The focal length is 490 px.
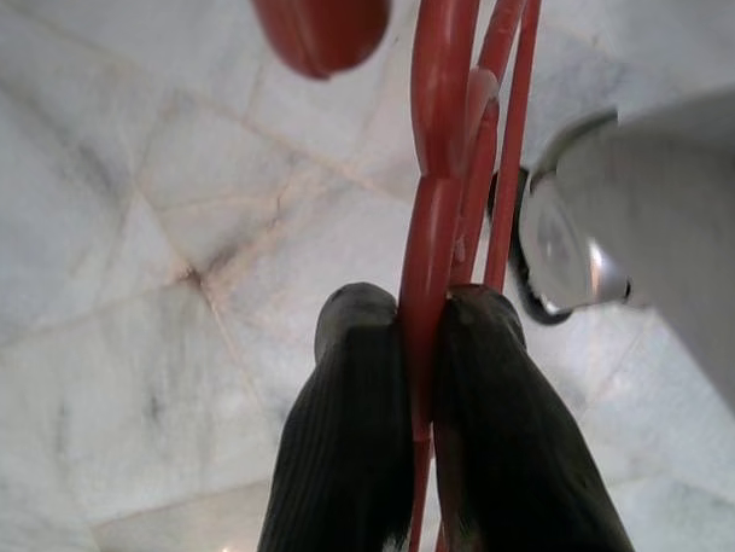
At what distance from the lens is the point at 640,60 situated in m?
0.525

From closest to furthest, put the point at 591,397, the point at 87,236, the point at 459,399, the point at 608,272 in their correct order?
the point at 459,399, the point at 608,272, the point at 591,397, the point at 87,236

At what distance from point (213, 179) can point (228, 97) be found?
0.101m

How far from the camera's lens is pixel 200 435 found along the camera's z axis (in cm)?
68.7

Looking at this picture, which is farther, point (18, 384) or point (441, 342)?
point (18, 384)

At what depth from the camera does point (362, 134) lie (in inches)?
22.95

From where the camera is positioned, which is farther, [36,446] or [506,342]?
[36,446]

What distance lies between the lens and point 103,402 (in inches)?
27.50

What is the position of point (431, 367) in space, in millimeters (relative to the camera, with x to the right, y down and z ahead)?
(10, 15, 79)

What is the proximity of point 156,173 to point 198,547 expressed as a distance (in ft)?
1.757

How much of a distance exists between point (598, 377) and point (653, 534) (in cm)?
22.3

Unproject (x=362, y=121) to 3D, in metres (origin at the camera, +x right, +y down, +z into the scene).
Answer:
(-0.005, -0.181, 0.581)

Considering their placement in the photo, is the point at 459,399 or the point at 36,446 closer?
the point at 459,399

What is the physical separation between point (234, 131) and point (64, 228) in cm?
27.3

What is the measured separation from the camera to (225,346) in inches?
25.87

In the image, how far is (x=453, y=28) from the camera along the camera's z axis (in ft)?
0.222

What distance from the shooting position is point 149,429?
0.696 m

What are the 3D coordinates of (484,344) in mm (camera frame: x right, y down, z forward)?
(17, 10, 70)

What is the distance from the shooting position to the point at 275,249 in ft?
2.046

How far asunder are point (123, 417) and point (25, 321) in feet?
0.621

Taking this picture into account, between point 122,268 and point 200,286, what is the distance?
4.38 inches

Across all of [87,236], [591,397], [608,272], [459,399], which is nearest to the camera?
[459,399]

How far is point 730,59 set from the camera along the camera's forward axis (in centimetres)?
51.1
